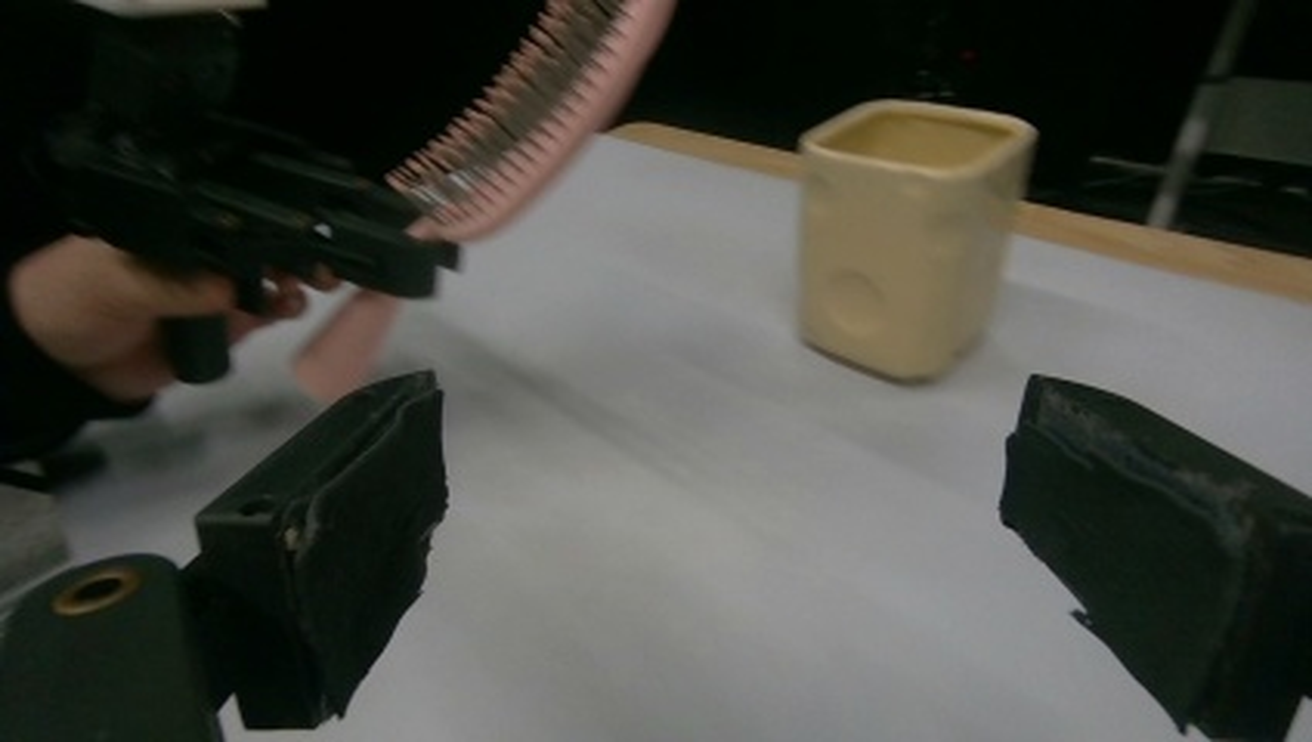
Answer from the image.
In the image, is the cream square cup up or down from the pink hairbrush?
down
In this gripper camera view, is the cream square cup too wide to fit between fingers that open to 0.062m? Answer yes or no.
yes
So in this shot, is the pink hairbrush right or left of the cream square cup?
left
